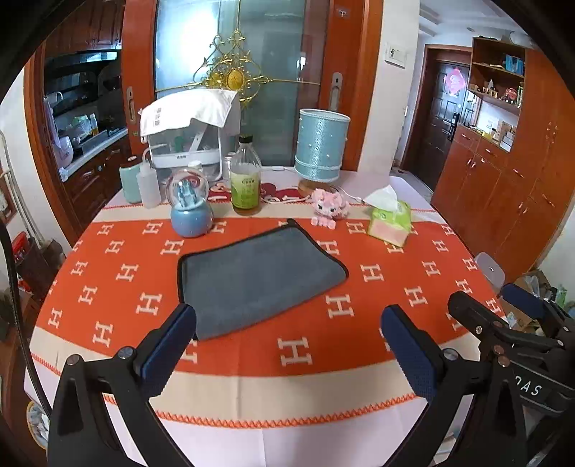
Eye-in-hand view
lens-to-blue lamp seen at (322, 147) distance (centimeters) = 52.2
range the grey towel seen at (255, 277) to the pink toy pig seen at (329, 208) (centimeters) = 24.1
the orange table cloth seen at (359, 345) depth value (centimeters) = 31.9
lens-to-blue snow globe seen at (191, 208) distance (centimeters) = 43.7
viewer distance to the pink toy pig seen at (329, 208) (centimeters) = 51.1
the green tissue pack seen at (390, 219) depth from viewpoint (centimeters) = 48.2
the spot at pixel (150, 369) depth from viewpoint (centimeters) = 6.3
